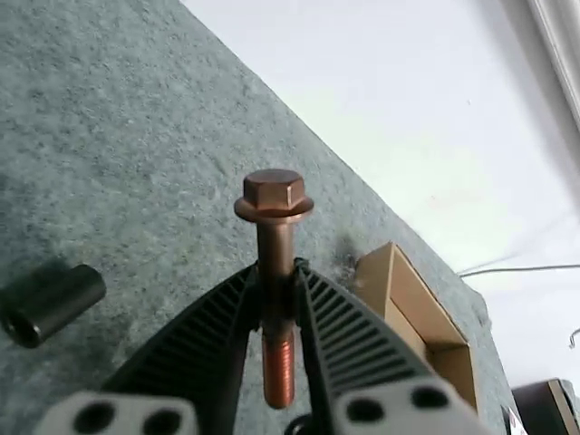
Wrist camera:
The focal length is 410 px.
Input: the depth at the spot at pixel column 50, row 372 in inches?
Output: 5.8
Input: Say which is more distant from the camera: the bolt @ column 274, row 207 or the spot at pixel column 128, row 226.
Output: spot at pixel column 128, row 226
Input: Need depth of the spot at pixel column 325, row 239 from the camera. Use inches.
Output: 14.5
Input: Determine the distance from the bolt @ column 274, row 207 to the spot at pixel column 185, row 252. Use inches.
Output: 5.6
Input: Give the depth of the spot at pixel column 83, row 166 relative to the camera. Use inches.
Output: 7.9
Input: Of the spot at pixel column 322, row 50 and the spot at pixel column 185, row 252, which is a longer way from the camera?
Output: spot at pixel column 322, row 50
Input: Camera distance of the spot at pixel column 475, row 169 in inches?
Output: 20.1
